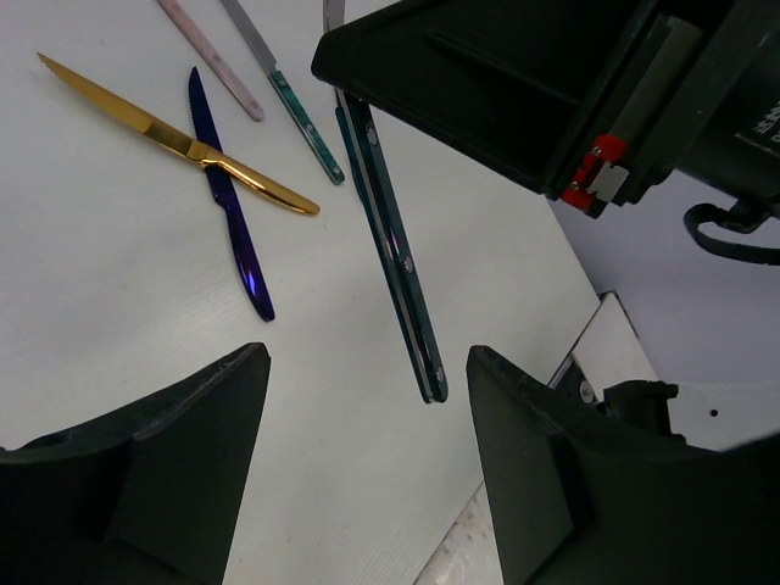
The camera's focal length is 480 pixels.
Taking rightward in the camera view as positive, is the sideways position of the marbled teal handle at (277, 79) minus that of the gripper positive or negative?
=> Negative.
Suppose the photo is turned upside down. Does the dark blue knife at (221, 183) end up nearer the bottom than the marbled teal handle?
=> No.
